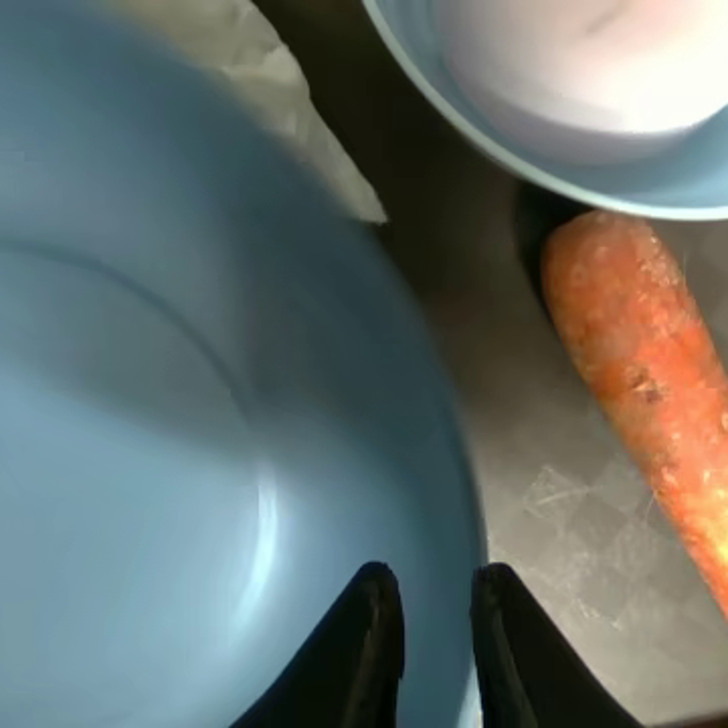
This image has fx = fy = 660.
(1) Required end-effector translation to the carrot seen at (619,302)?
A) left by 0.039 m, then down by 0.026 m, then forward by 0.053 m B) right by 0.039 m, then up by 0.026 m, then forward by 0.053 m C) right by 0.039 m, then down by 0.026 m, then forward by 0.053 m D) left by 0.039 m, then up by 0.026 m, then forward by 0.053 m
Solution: B
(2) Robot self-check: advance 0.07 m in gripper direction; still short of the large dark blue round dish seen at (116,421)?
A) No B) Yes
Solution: A
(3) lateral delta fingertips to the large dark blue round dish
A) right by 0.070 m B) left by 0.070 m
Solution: B
